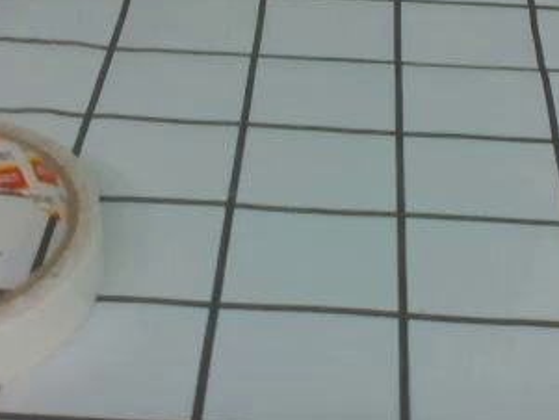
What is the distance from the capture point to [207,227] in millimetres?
313

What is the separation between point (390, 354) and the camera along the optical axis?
0.912 ft

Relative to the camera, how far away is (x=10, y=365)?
265 mm

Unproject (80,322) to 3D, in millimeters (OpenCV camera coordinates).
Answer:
(-50, 28, 280)

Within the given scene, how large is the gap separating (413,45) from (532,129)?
2.28 inches

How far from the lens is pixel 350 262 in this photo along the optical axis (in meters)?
0.303

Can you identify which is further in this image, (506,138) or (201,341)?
(506,138)

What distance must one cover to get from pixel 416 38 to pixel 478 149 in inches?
2.53

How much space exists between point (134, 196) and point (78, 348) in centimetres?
6.0

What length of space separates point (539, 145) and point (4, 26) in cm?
18.5

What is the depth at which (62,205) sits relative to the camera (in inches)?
12.16

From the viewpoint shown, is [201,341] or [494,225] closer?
[201,341]

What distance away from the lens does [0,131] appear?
31.6 centimetres

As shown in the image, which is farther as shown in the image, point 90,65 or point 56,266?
point 90,65

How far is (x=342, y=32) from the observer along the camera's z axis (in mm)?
393

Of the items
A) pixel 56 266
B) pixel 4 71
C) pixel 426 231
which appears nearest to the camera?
pixel 56 266

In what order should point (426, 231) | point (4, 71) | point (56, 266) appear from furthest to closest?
point (4, 71) > point (426, 231) > point (56, 266)

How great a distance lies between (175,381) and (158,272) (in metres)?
0.039

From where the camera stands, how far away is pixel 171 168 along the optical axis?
0.333 metres

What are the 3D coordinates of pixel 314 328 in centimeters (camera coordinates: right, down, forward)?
(0.9, 3.0, 28.4)

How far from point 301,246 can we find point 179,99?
79mm

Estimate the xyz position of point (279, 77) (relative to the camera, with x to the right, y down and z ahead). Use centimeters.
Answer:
(0.0, -4.4, 37.0)

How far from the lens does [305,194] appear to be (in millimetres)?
325
